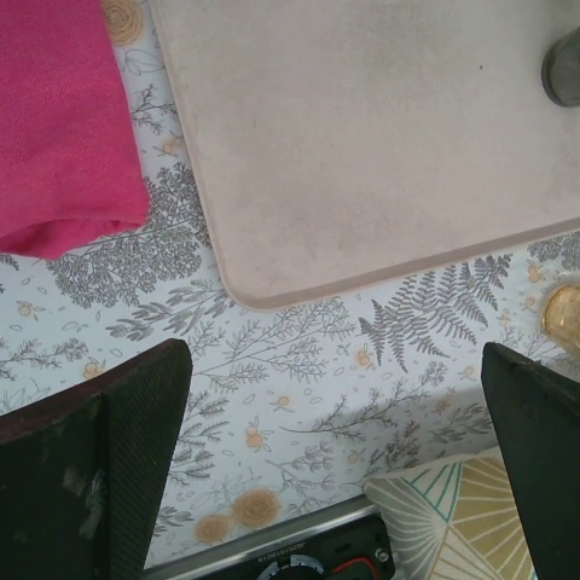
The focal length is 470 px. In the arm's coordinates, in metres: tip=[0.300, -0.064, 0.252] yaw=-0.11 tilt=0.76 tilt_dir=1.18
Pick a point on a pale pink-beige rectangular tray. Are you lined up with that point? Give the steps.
Pale pink-beige rectangular tray: pixel (373, 139)
Going straight down, the gripper lands at: (261, 271)
Offset right in the image ≈ 0.093 m
Offset up in the image ≈ 0.106 m
Image right, in the arm's axes = (cos(yaw), sin(yaw)) = (cos(-0.11), sin(-0.11)) = (0.994, -0.110)
Image up, in the arm's axes = (-sin(yaw), cos(yaw)) = (0.110, 0.994)
Move = offset right * image right + offset up * image up = 0.093 * (0.994, -0.110) + 0.106 * (0.110, 0.994) = (0.104, 0.095) m
New position = tip + move = (0.300, -0.064) + (0.104, 0.095) = (0.404, 0.031) m
Distance to move = sqrt(0.104^2 + 0.095^2) = 0.141 m
Lined up (within 0.02 m)? 0.141 >= 0.02, so no
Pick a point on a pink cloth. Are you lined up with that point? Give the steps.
Pink cloth: pixel (46, 180)
Going straight down, the gripper lands at: (261, 271)
Offset right in the image ≈ -0.138 m
Offset up in the image ≈ 0.066 m
Image right, in the arm's axes = (cos(yaw), sin(yaw)) = (cos(-0.11), sin(-0.11)) = (0.994, -0.110)
Image up, in the arm's axes = (-sin(yaw), cos(yaw)) = (0.110, 0.994)
Move = offset right * image right + offset up * image up = -0.138 * (0.994, -0.110) + 0.066 * (0.110, 0.994) = (-0.130, 0.081) m
New position = tip + move = (0.300, -0.064) + (-0.130, 0.081) = (0.170, 0.017) m
Distance to move = sqrt((-0.130)^2 + 0.081^2) = 0.153 m
Lined up (within 0.02 m)? 0.153 >= 0.02, so no
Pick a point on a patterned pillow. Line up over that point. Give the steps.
Patterned pillow: pixel (448, 510)
Going straight down, the gripper lands at: (261, 271)
Offset right in the image ≈ 0.130 m
Offset up in the image ≈ -0.176 m
Image right, in the arm's axes = (cos(yaw), sin(yaw)) = (cos(-0.11), sin(-0.11)) = (0.994, -0.110)
Image up, in the arm's axes = (-sin(yaw), cos(yaw)) = (0.110, 0.994)
Move = offset right * image right + offset up * image up = 0.130 * (0.994, -0.110) + (-0.176) * (0.110, 0.994) = (0.110, -0.189) m
New position = tip + move = (0.300, -0.064) + (0.110, -0.189) = (0.410, -0.253) m
Distance to move = sqrt(0.110^2 + (-0.189)^2) = 0.219 m
Already lined up (within 0.02 m)? 0.219 >= 0.02, so no
